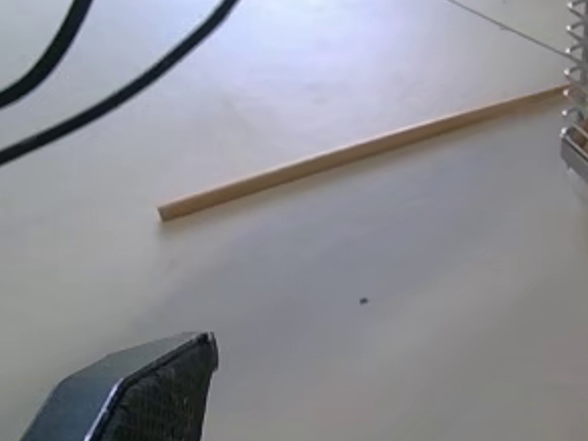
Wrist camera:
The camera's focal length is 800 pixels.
Operator: the loose stick near (358, 150) or point (498, 233) nearer to camera
Robot: Point (498, 233), it seems.
Operator: How far is point (322, 94) from me, looking through this camera? Roughly is fine.
Robot: It's about 0.47 m away.
Operator: Let me know the depth of point (483, 172). Roughly is fine.
Robot: Around 0.39 m.
Operator: what's the real distance point (498, 233) to the loose stick near (358, 150)
Roughly is fine.
Robot: They're about 0.09 m apart.
Operator: Checking: how far is point (199, 229) from my camera right now? Roughly is fine.
Robot: 0.40 m or so.
Operator: how far away is point (506, 100) from point (568, 144)
Roughly is fine.
Robot: Best guess: 0.07 m.
Operator: what is the distance from camera to point (506, 100) minus the distance to point (568, 144)
Roughly is fine.
Robot: My estimate is 0.06 m.
